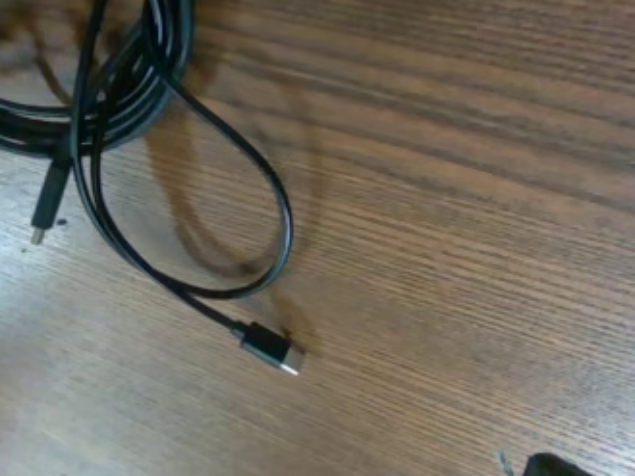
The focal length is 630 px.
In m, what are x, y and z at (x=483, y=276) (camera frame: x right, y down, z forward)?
(0.048, 0.012, 0.194)

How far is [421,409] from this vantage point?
0.21 meters

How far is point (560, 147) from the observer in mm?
176

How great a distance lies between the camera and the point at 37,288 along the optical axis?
26.4cm

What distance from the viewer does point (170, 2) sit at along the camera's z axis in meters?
0.19

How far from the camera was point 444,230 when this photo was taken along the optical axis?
7.63 inches

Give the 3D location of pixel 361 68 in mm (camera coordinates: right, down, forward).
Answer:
(12, -49, 187)

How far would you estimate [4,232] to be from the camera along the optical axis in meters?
0.26

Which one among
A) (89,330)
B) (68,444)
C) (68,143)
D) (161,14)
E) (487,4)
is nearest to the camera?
(487,4)

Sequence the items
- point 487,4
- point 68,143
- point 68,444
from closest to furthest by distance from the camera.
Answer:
point 487,4
point 68,143
point 68,444

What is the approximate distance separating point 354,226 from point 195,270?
0.212ft

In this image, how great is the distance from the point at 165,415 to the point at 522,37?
0.19 metres

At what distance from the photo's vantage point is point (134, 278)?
24.2 cm

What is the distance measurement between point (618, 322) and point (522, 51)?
0.08 metres

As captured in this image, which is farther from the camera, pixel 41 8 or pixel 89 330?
pixel 89 330

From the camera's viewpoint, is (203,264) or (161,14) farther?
(203,264)

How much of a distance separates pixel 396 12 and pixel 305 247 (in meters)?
0.08

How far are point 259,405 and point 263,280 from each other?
54 millimetres

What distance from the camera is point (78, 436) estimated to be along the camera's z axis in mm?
285

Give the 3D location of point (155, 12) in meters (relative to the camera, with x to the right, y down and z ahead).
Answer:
(-0.051, -0.071, 0.193)

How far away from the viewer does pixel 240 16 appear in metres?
0.20

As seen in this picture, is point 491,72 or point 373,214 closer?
point 491,72

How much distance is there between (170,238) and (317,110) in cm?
7.5
